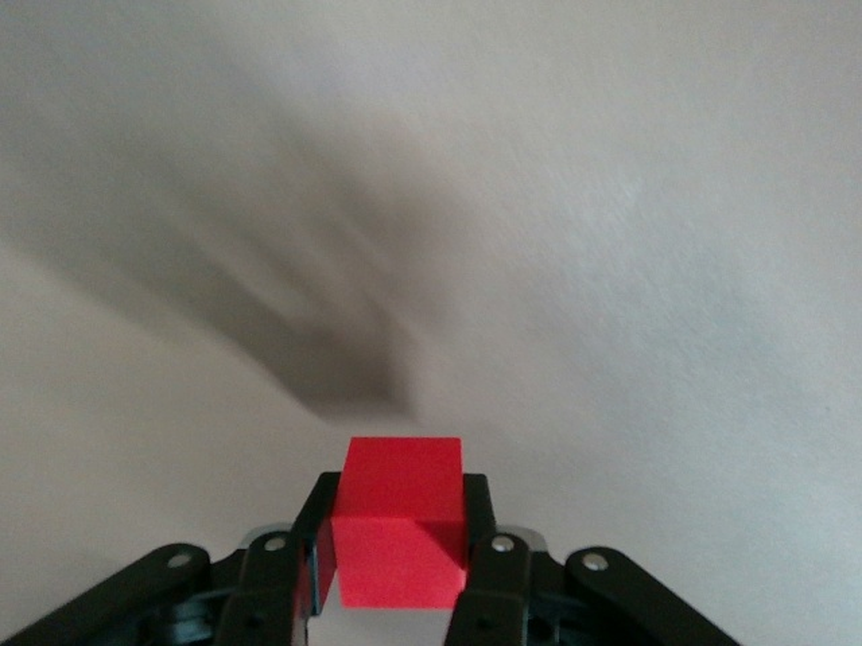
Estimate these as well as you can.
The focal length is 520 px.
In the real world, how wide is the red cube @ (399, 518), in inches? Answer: Maybe 1.3 inches.
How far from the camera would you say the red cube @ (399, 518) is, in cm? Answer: 13.2 centimetres, roughly.
